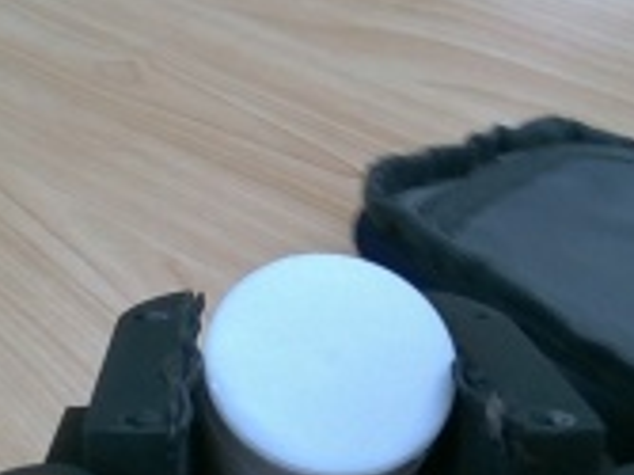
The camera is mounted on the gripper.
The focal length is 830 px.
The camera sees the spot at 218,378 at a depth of eighty-six millimetres.
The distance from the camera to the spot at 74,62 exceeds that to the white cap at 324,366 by two hundred eight millimetres.
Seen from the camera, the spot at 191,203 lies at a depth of two hundred forty-four millimetres.
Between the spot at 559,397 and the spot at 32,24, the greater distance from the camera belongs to the spot at 32,24.
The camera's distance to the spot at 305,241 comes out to two hundred thirty-one millimetres.
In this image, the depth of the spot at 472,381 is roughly eighty-six millimetres.
